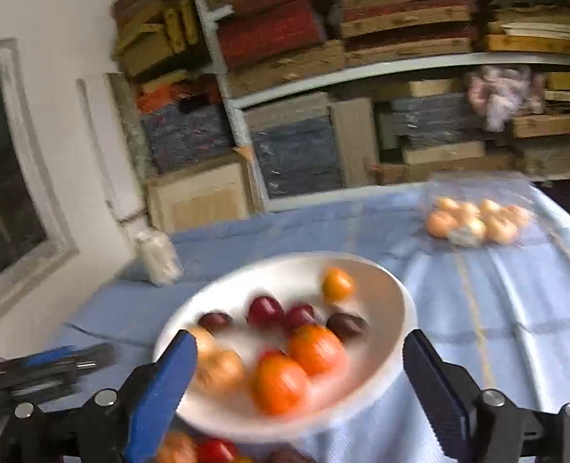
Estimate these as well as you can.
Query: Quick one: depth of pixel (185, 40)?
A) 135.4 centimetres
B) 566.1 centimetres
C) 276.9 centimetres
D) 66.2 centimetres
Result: A) 135.4 centimetres
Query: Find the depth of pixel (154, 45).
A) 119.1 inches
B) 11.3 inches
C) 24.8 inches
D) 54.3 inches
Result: D) 54.3 inches
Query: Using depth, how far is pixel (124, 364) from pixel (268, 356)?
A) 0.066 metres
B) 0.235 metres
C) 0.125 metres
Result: B) 0.235 metres
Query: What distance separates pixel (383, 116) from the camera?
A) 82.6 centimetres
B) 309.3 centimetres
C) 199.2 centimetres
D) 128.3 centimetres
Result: D) 128.3 centimetres
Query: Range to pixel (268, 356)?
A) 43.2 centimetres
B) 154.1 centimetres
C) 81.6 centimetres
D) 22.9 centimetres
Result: D) 22.9 centimetres
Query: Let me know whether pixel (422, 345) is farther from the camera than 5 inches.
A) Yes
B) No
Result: B) No
